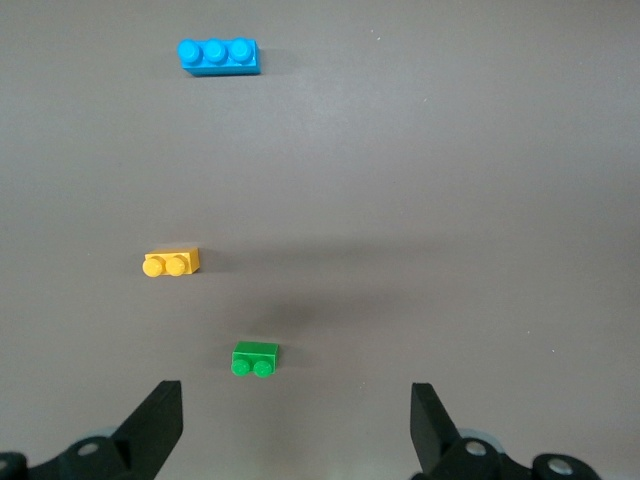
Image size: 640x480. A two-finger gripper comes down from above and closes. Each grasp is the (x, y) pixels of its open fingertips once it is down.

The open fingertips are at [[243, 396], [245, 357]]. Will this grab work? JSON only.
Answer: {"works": false, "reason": "finger_hits_object"}

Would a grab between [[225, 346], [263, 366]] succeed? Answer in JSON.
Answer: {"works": false, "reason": "finger_hits_object"}

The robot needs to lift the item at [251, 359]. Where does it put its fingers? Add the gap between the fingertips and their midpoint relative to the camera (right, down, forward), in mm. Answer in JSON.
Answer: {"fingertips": [[253, 375], [258, 338]], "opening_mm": 62, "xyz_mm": [-100, 168, 579]}

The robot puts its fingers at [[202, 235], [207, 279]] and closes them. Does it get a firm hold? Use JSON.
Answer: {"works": false, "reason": "slips"}

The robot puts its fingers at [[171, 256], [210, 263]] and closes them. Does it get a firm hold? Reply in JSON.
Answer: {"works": false, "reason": "finger_hits_object"}

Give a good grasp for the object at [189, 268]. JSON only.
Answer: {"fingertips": [[171, 243], [175, 277]]}

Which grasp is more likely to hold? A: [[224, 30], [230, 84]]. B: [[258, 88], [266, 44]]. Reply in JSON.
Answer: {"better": "A", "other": "off_balance"}

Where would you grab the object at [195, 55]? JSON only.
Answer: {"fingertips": [[220, 35], [223, 80]]}

